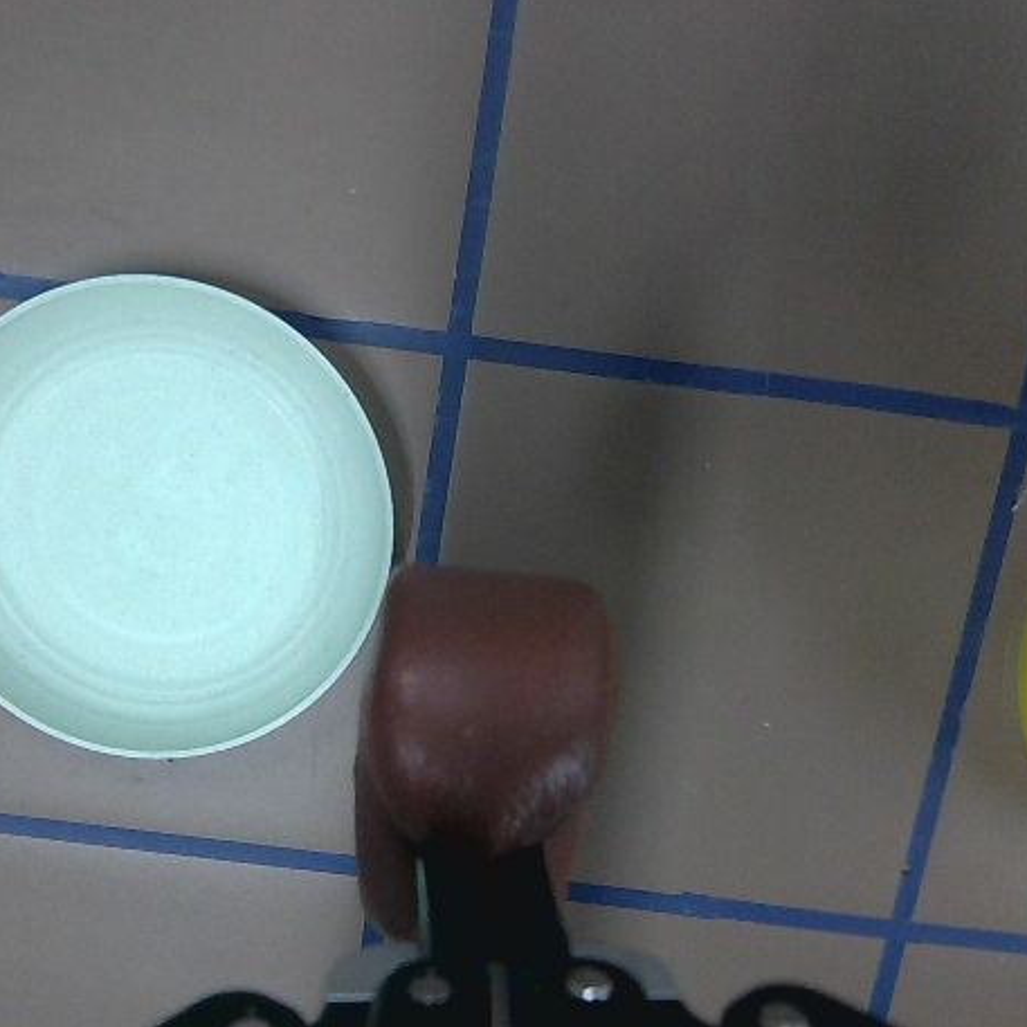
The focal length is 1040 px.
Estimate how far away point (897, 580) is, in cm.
45.3
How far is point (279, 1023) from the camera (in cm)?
10.7
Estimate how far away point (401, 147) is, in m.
0.42
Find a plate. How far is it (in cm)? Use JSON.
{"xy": [149, 493], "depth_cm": 44.6}
